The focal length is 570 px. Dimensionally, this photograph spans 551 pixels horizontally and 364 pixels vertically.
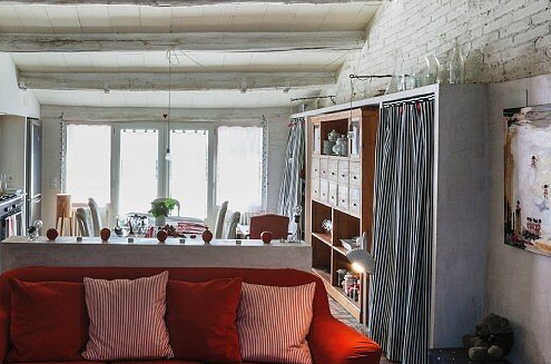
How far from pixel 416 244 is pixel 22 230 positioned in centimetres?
561

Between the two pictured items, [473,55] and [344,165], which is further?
[344,165]

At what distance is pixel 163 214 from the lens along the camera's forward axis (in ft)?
20.6

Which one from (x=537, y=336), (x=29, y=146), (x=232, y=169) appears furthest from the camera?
(x=232, y=169)

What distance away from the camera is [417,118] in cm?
437

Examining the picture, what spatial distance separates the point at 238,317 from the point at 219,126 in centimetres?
632

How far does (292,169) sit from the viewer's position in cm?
861

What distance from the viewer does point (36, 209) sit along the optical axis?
8.57 meters

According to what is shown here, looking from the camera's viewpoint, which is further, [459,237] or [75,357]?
[459,237]

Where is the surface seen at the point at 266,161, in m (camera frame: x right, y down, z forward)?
(-0.21, -0.35, 9.60)

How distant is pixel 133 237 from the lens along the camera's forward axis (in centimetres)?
386

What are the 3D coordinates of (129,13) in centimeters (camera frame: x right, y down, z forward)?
(-162, -187, 602)

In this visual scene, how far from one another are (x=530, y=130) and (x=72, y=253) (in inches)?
114

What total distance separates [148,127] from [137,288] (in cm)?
632

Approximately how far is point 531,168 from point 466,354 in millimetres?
1267

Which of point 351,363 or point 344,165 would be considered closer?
point 351,363

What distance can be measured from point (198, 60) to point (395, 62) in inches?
109

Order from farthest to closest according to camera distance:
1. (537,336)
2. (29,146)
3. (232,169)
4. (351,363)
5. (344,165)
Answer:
(232,169), (29,146), (344,165), (537,336), (351,363)

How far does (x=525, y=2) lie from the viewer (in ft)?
12.5

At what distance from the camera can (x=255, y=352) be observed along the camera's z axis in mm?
3349

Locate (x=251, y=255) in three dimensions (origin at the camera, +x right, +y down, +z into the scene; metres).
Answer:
(-0.19, 0.47, 3.79)

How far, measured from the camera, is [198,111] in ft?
30.8

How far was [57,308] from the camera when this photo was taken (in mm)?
3170
